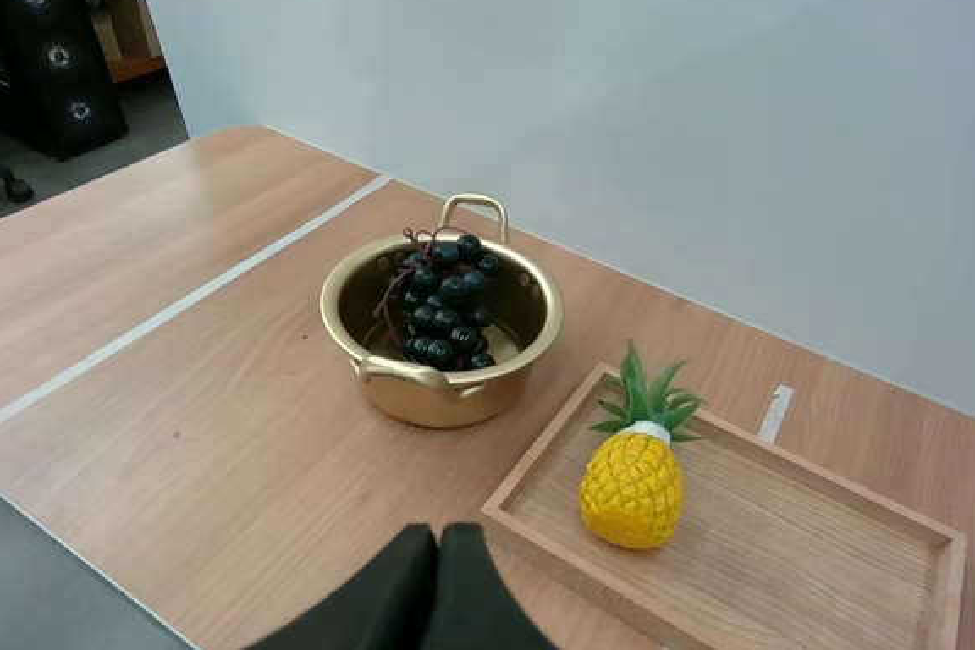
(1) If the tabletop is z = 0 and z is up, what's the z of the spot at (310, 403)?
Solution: Around 0.0 in.
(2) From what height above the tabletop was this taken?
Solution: Around 14.1 in.
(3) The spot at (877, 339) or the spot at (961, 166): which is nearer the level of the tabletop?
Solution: The spot at (877, 339).
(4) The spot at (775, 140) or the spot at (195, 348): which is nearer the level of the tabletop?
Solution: The spot at (195, 348).
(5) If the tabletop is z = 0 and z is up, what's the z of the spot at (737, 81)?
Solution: Around 7.5 in.
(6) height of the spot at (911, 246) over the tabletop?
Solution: Around 4.6 in.
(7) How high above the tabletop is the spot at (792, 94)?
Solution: Around 7.6 in.
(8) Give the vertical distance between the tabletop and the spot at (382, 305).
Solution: Around 1.5 in.
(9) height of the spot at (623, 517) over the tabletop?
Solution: Around 2.0 in.
